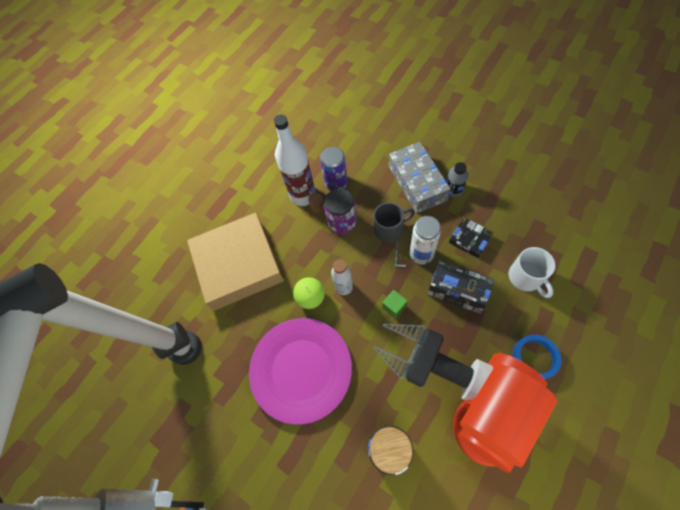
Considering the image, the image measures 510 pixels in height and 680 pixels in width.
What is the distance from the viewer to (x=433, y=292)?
3.300 ft

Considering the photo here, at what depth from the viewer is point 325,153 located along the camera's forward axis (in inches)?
43.00

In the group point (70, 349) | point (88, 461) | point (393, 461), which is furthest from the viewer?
point (70, 349)

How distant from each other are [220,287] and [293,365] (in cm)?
26.1

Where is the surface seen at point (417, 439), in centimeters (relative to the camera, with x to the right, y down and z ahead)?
(16.8, 39.8, 90.0)

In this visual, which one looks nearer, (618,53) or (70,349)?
(70,349)

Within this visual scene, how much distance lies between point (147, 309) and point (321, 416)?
0.533 meters

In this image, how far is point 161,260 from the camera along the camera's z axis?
113.9 centimetres

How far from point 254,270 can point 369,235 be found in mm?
316

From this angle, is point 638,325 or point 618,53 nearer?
point 638,325

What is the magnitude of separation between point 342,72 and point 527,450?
1.203 metres

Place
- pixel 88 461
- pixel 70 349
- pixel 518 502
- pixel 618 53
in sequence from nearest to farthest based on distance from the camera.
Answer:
pixel 518 502, pixel 88 461, pixel 70 349, pixel 618 53

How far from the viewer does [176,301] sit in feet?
3.558

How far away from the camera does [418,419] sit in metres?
0.916

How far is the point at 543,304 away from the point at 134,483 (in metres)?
1.017

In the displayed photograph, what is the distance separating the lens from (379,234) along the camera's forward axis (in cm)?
108.0

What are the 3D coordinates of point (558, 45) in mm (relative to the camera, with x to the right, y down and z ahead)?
(707, -680, 1348)

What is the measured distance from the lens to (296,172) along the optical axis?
40.77 inches

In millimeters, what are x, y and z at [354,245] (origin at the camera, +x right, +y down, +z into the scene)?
(40, -26, 1109)

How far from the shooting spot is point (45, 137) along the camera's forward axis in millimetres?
1371

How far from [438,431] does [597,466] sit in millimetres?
323

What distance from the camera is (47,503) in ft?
1.639

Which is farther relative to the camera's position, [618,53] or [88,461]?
[618,53]
